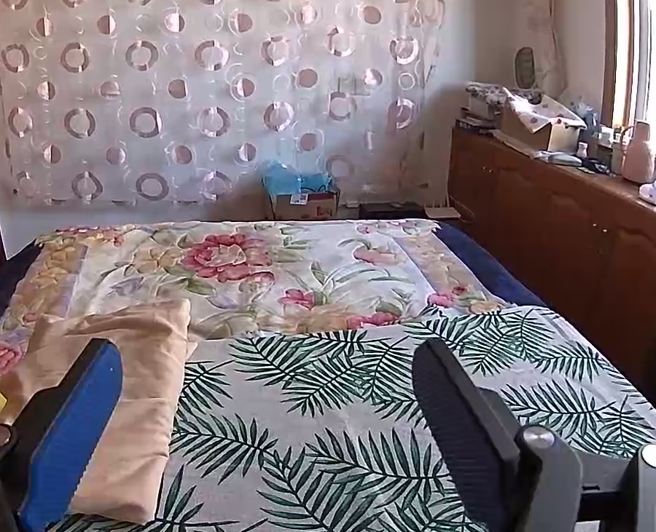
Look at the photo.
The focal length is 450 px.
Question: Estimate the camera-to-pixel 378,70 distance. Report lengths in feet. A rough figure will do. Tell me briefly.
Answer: Looks like 7 ft.

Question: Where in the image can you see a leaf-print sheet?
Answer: 349,469

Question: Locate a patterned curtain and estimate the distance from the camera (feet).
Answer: 204,68, 6 ft

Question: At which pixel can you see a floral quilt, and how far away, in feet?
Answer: 262,266, 4 ft

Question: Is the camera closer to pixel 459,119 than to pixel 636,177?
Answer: nope

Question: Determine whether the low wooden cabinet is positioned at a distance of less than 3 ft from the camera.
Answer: nope

